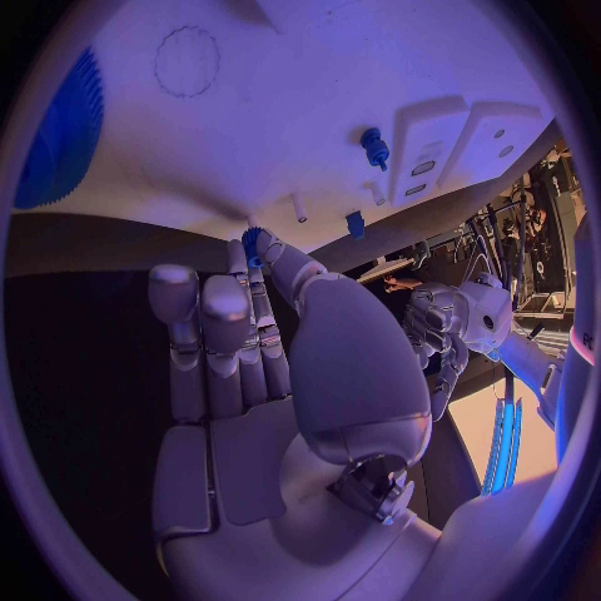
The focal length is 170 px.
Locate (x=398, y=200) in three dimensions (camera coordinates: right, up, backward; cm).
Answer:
(11.5, 8.9, -15.6)

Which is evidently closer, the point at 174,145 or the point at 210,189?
the point at 174,145

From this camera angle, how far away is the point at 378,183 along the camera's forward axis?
131mm

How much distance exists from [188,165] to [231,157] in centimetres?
2.3

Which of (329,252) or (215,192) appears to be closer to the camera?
(215,192)

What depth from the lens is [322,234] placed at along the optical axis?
0.718ft

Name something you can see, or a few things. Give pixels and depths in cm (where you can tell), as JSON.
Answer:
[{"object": "large blue ridged disc", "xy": [60, 139]}, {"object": "board", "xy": [251, 113]}, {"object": "blue peg", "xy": [371, 147], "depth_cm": 7.8}]

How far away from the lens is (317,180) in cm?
11.4

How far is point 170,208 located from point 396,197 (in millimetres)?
201

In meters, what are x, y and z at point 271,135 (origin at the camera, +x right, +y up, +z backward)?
(-0.012, 0.066, -0.069)

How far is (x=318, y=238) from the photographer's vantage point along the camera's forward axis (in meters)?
0.226

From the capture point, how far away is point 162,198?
7.5cm

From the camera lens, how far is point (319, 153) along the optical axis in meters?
0.089

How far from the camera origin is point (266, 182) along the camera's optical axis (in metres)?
0.100

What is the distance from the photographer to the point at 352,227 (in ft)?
0.586

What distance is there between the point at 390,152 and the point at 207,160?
0.122m

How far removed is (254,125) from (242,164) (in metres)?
0.022

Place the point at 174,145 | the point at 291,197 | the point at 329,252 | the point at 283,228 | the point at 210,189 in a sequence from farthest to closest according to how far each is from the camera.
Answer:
1. the point at 329,252
2. the point at 283,228
3. the point at 291,197
4. the point at 210,189
5. the point at 174,145
